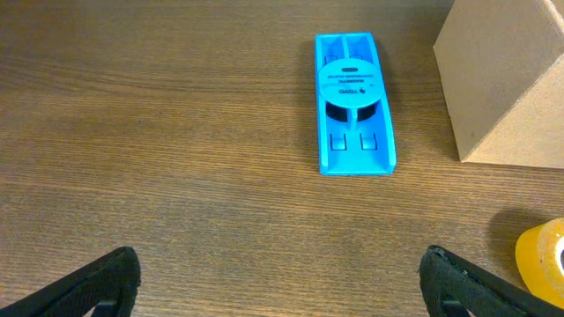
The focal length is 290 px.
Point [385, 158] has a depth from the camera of 20.3 centimetres.
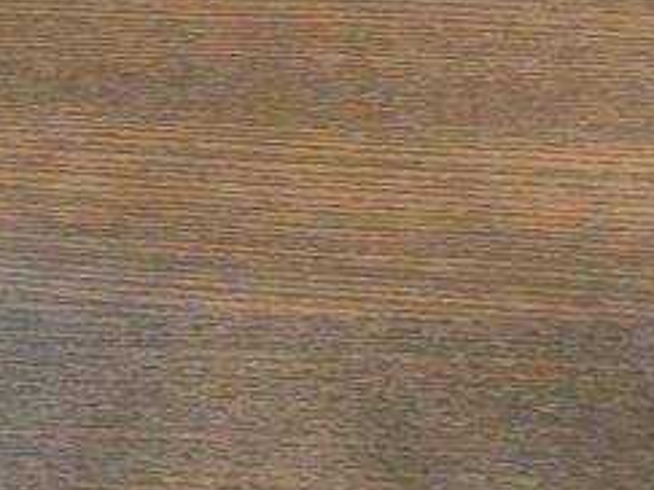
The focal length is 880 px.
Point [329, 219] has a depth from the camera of 21.3 centimetres.
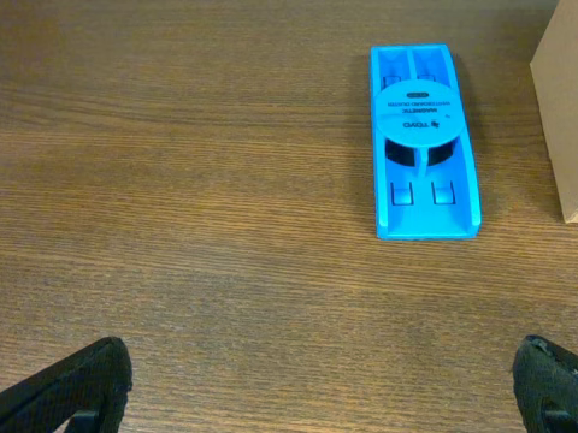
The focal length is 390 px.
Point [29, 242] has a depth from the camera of 24.6 centimetres.
